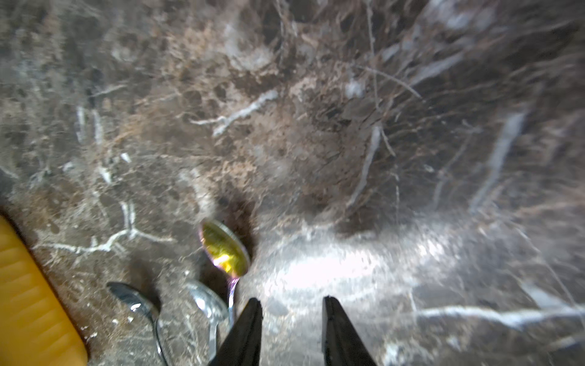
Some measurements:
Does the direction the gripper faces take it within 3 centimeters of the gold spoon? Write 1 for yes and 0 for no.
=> 0
